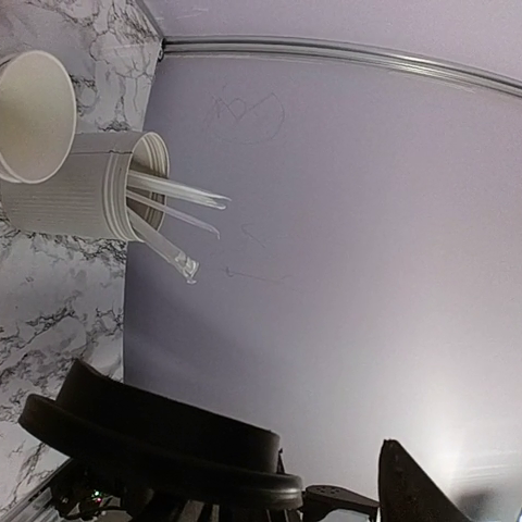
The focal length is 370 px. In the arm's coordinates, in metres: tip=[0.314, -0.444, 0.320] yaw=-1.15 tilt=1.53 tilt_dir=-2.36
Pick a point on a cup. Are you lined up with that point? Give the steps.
Cup: at (82, 201)
Going straight down, the gripper lands: left of the image
Offset right in the image ≈ 0.080 m
Offset up in the image ≈ -0.193 m
Image right, in the arm's axes = (cos(yaw), sin(yaw)) = (cos(-1.15), sin(-1.15)) = (0.408, -0.913)
Image up, in the arm's axes = (-sin(yaw), cos(yaw)) = (0.913, 0.408)
Move = offset right * image right + offset up * image up = 0.080 * (0.408, -0.913) + (-0.193) * (0.913, 0.408) = (-0.144, -0.152) m
Target = tip + move = (0.314, -0.444) + (-0.144, -0.152) = (0.170, -0.596) m
Distance to move = sqrt((-0.144)^2 + (-0.152)^2) = 0.209 m
Lined up (within 0.02 m)? 0.209 >= 0.02, so no
